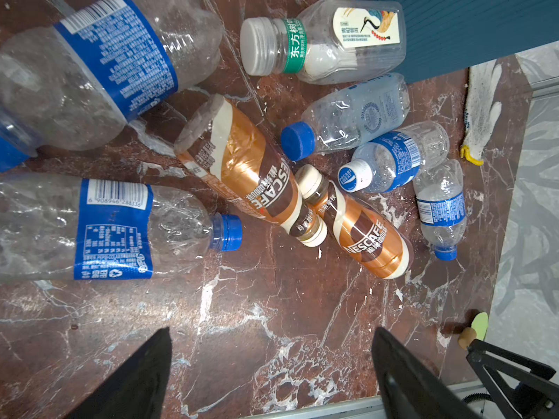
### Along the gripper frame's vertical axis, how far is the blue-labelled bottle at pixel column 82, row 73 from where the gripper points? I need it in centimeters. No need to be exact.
9 cm up.

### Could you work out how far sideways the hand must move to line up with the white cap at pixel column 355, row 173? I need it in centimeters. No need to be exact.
9 cm to the right.

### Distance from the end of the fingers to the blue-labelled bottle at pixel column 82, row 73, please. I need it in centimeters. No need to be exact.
16 cm.

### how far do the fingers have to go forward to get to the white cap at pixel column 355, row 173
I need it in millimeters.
174 mm.

